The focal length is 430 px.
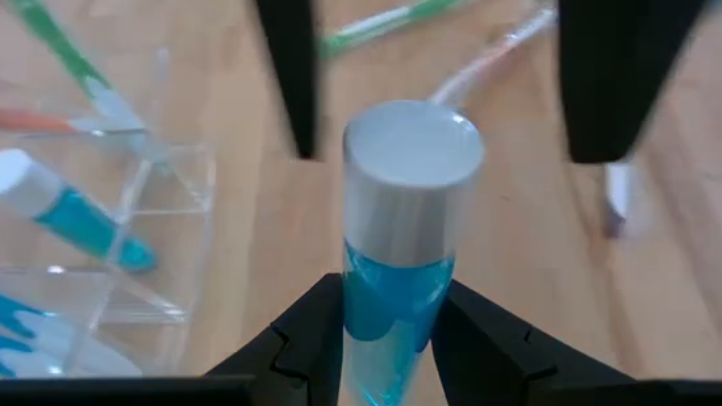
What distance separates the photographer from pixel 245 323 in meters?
0.223

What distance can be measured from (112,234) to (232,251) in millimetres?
63

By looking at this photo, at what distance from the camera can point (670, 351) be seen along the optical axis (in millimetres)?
203

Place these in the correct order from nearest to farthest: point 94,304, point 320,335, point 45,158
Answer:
point 320,335, point 94,304, point 45,158

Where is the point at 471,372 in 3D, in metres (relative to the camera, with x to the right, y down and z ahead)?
(0.020, 0.031, 0.078)

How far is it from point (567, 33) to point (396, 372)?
0.254 feet

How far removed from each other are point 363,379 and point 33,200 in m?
0.161

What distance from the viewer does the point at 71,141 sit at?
296mm

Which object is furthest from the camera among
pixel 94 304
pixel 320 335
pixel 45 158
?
pixel 45 158

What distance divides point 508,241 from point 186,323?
0.181 metres

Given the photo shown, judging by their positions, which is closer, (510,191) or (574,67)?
(574,67)

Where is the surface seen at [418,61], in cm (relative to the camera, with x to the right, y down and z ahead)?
(4.1, -10.1, 30.9)

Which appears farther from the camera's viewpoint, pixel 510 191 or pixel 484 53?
pixel 484 53

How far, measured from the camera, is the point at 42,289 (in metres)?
0.239

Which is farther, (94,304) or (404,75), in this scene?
(404,75)

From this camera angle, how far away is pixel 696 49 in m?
0.295

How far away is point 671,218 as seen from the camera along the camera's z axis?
0.236 m

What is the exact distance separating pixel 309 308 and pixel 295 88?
0.044 meters

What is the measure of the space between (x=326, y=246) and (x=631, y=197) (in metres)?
0.174

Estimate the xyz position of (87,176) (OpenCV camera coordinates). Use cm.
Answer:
(-18.4, -1.8, 27.8)

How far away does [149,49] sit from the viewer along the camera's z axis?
1.109ft

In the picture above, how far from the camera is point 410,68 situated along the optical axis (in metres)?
0.306

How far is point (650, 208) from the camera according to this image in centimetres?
24.0
